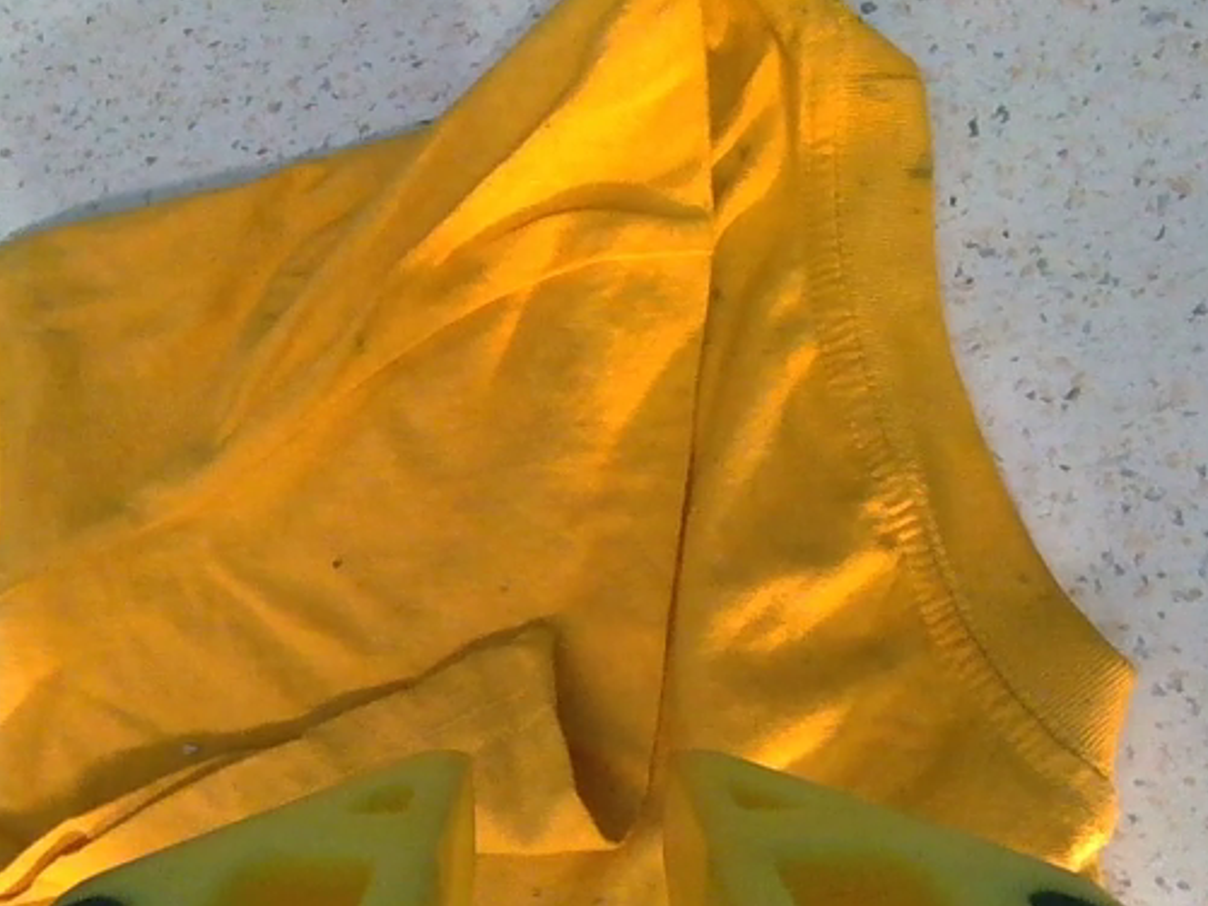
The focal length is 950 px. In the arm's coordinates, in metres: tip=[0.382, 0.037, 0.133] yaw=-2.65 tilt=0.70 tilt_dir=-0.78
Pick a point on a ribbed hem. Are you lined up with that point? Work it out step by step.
Ribbed hem: pixel (912, 487)
Spot straight below the gripper: (694, 715)
Gap right in the picture: about 0.047 m
Gap up in the picture: about 0.046 m
Picture right, in the arm's axes = (cos(yaw), sin(yaw)) = (cos(-2.65), sin(-2.65)) = (-0.882, -0.472)
Picture up, in the arm's axes = (-sin(yaw), cos(yaw)) = (0.472, -0.882)
Move = gap right * picture right + gap up * picture up = 0.047 * (-0.882, -0.472) + 0.046 * (0.472, -0.882) = (-0.020, -0.063) m
Goal = tip + move = (0.382, 0.037) + (-0.020, -0.063) = (0.362, -0.026) m
Distance to move = sqrt((-0.020)^2 + (-0.063)^2) = 0.066 m
Lined up (within 0.02 m)? 0.066 >= 0.02, so no
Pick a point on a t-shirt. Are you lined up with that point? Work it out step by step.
T-shirt: pixel (611, 752)
Spot straight below the gripper: (694, 715)
Gap right in the picture: about -0.018 m
Gap up in the picture: about -0.008 m
Picture right, in the arm's axes = (cos(yaw), sin(yaw)) = (cos(-2.65), sin(-2.65)) = (-0.882, -0.472)
Picture up, in the arm's axes = (-sin(yaw), cos(yaw)) = (0.472, -0.882)
Move = gap right * picture right + gap up * picture up = -0.018 * (-0.882, -0.472) + (-0.008) * (0.472, -0.882) = (0.012, 0.016) m
Goal = tip + move = (0.382, 0.037) + (0.012, 0.016) = (0.394, 0.053) m
Distance to move = sqrt(0.012^2 + 0.016^2) = 0.02000 m
Lined up (within 0.02 m)? 0.02000 >= 0.02, so no
